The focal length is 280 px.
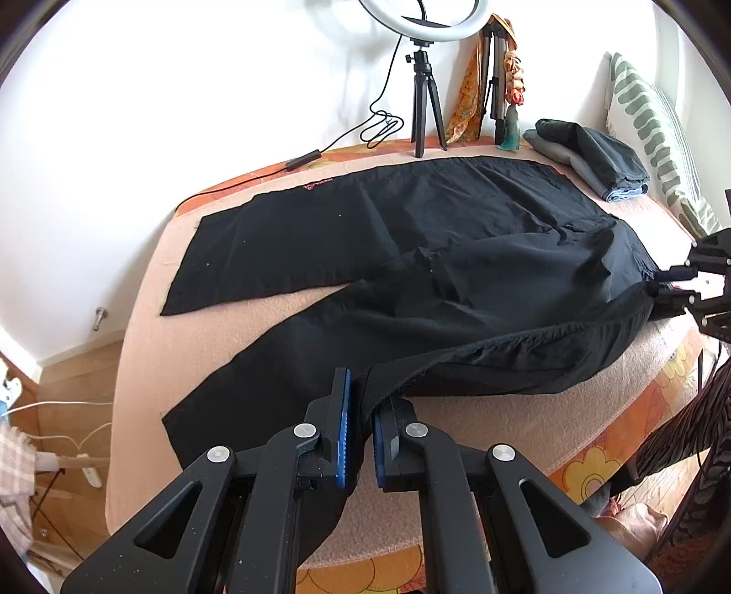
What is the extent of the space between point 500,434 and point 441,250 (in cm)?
17.9

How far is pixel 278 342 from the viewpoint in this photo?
0.225m

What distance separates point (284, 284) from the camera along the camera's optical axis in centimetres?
27.3

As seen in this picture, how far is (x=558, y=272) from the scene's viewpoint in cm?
23.5

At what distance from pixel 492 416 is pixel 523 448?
1.37 inches

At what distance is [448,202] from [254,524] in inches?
14.69

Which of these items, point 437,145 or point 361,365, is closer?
point 361,365

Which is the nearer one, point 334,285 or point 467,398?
point 467,398

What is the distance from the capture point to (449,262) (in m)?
0.249

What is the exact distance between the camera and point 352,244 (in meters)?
0.298

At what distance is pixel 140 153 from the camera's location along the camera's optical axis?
0.375 m

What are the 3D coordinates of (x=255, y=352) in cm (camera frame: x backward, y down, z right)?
(-22.5, 4.2, -8.9)

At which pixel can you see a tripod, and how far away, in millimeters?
(420,107), 396 millimeters

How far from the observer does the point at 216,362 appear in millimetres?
228

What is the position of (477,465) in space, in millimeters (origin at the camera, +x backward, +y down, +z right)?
(-64, 45, 33)

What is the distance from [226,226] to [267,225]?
2.80 inches

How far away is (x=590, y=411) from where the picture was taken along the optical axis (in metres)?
0.157

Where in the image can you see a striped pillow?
(654,133)

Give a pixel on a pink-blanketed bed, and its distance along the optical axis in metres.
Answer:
[480, 421], 0.170 metres

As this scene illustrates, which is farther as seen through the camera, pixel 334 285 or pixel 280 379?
pixel 334 285
